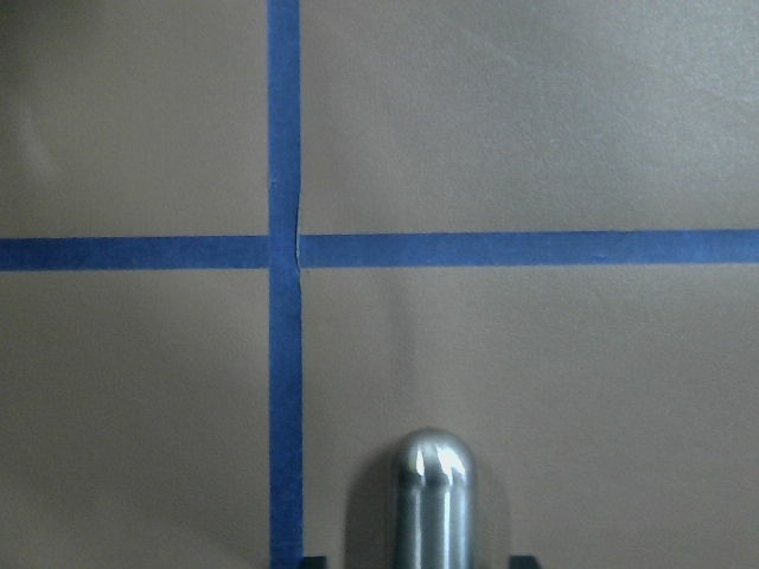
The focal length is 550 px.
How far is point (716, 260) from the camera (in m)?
0.158
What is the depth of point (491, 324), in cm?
16.0
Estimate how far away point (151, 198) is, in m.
0.164
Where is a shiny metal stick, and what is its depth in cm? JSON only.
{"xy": [433, 468], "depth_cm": 15.2}
